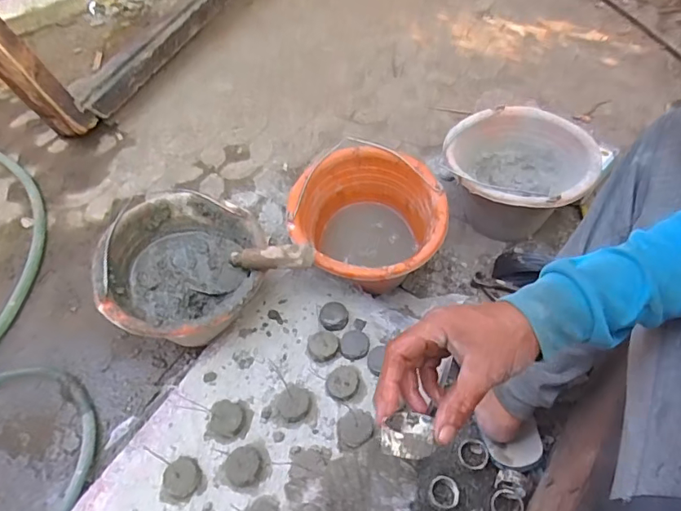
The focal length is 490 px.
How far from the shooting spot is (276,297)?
0.796m

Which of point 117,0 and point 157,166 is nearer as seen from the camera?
point 157,166

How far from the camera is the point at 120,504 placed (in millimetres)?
639

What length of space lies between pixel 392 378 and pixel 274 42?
48.22 inches

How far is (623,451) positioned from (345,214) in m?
0.578

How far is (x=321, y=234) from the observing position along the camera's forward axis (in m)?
0.878

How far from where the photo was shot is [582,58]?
126.7 centimetres

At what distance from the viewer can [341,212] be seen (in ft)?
2.925

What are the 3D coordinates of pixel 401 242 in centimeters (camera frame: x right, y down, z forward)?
(10.9, -2.4, 86.8)

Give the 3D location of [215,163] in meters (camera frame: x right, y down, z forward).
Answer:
(-0.266, -0.197, 1.081)

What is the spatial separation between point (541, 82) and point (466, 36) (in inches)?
10.50

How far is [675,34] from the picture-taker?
4.098 ft

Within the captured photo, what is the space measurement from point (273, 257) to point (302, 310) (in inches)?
5.04

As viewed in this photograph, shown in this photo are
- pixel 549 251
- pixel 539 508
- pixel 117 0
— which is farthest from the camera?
pixel 117 0

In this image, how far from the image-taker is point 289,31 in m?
1.394

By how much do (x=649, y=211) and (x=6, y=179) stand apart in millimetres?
1158

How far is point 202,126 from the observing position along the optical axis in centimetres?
115.3

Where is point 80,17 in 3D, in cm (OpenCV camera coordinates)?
(-70.3, -64.5, 138.7)

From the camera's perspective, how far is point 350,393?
691mm

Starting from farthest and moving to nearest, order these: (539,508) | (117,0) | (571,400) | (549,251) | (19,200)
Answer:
(117,0) → (19,200) → (549,251) → (571,400) → (539,508)

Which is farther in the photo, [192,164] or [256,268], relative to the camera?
[192,164]

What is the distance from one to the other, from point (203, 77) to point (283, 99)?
0.208m
